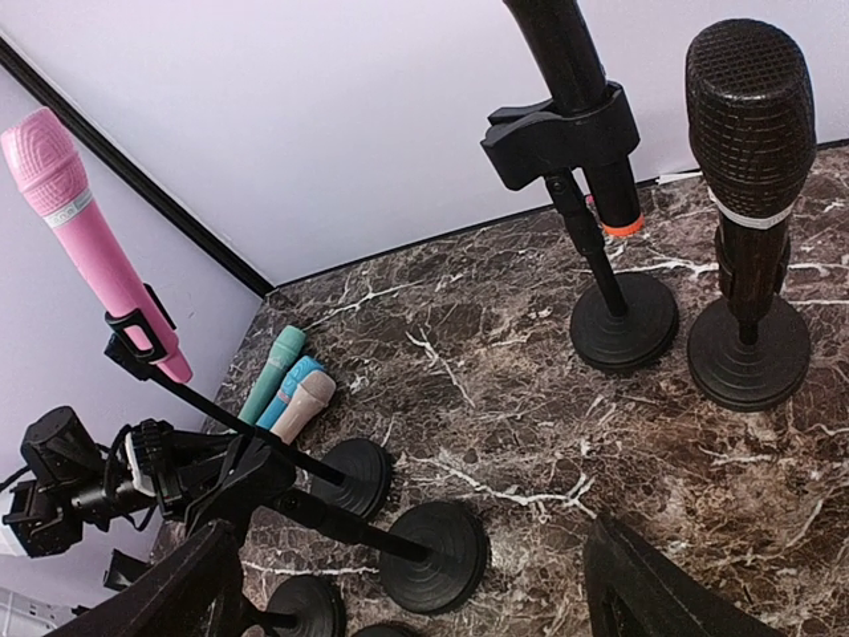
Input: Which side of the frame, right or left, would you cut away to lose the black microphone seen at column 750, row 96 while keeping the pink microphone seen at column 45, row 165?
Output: Right.
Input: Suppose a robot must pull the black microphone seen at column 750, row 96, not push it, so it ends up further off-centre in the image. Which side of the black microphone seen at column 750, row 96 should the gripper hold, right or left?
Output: Right.
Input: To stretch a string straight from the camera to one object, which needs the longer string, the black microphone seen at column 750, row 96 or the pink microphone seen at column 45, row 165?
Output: The pink microphone.
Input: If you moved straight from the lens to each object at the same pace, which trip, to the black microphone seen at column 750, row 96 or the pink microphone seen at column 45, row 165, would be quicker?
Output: The black microphone.
